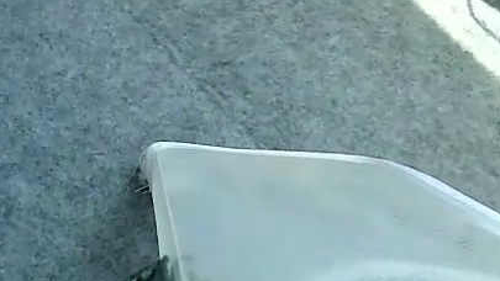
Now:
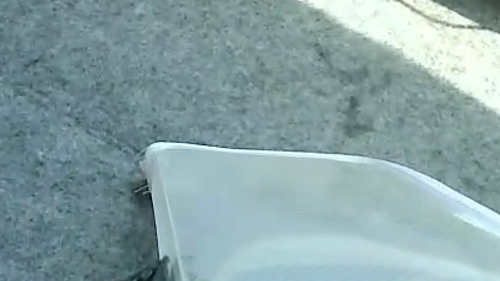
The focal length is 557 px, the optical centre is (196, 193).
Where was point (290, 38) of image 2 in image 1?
[474, 109]
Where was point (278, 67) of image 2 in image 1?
[456, 134]
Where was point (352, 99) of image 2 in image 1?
out of view
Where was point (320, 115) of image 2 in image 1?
[486, 194]
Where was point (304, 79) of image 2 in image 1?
[479, 154]
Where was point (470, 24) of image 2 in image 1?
out of view
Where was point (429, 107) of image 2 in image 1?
out of view
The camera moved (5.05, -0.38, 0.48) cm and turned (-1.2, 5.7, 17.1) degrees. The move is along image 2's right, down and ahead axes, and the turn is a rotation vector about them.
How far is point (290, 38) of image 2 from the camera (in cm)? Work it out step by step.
In image 1: (474, 109)
Lens distortion: small
With the camera's turn undone = (474, 109) rotated by (1.2, -5.7, -17.1) degrees = (373, 33)
Disparity in x = 373 - 290 = 83 px
Pixels from centre = 373 - 196 = 177 px
Depth = (focal length * move right - pixels from centre * move ahead) / disparity = (557 * 5.05 - 177 * 0.48) / 83 = (2812.85 - 84.96) / 83 = 2727.89 / 83 = 32.9 cm
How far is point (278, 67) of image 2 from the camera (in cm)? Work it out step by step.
In image 1: (456, 134)
Lens distortion: small
With the camera's turn undone = (456, 134) rotated by (1.2, -5.7, -17.1) degrees = (364, 61)
Disparity in x = 364 - 278 = 86 px
Pixels from centre = 364 - 196 = 168 px
Depth = (focal length * move right - pixels from centre * move ahead) / disparity = (557 * 5.05 - 168 * 0.48) / 86 = (2812.85 - 80.64) / 86 = 2732.21 / 86 = 31.8 cm
